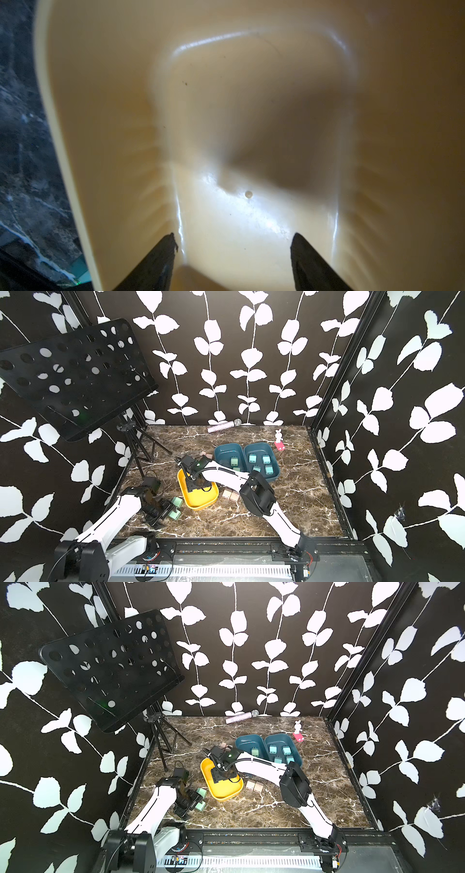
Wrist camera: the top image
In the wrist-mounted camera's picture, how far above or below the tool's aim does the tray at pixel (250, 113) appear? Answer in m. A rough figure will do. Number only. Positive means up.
0.06
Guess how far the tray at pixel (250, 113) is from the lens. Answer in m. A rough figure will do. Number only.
0.12
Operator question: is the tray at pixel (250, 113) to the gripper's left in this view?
no
